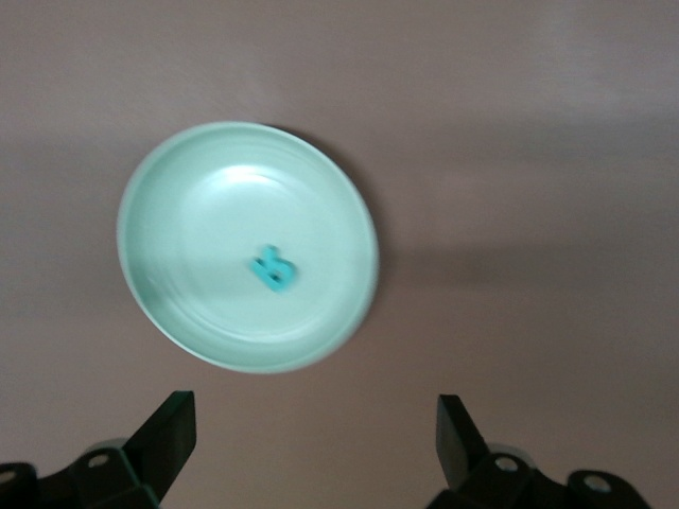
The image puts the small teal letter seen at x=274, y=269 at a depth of three hundred twenty-seven millimetres.
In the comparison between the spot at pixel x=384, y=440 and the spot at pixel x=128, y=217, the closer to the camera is the spot at pixel x=128, y=217.
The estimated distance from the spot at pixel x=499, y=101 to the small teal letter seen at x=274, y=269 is two hundred nine millimetres.
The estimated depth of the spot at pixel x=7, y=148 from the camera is three hundred twenty-five millimetres.
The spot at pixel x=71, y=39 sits two hundred ninety-eight millimetres from the camera.
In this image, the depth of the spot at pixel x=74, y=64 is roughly three hundred three millimetres.
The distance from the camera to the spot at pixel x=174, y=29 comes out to two hundred ninety-one millimetres.
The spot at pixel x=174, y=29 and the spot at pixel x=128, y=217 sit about one hundred forty-one millimetres from each other.
